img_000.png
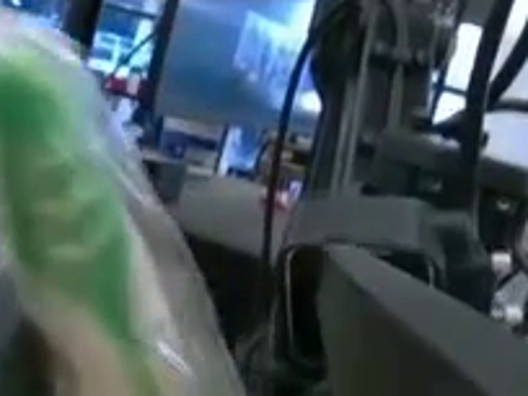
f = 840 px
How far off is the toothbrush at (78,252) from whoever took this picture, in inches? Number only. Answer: 3.2
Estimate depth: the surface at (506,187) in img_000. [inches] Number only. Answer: 12.7
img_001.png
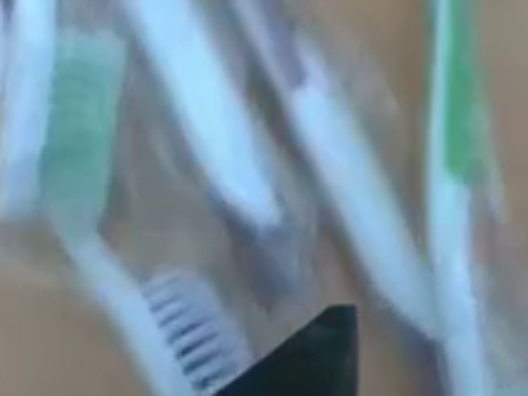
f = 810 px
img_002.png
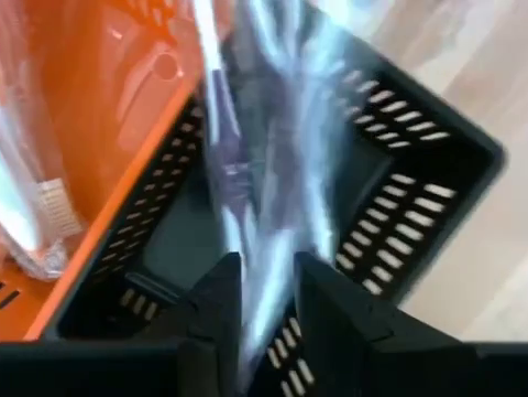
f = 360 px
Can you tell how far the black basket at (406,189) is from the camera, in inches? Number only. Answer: 6.6
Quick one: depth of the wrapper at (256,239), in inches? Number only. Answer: 5.7
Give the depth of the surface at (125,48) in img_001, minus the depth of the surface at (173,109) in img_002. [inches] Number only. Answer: 1.1
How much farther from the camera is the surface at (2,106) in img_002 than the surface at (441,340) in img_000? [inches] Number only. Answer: 1.5
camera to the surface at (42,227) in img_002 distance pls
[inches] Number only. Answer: 5.6
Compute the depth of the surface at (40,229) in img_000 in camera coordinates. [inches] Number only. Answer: 3.1
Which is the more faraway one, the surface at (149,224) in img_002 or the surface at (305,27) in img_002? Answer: surface at (149,224) in img_002
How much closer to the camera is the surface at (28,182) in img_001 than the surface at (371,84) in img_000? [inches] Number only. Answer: 13.5
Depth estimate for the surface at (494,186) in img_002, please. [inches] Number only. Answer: 7.8
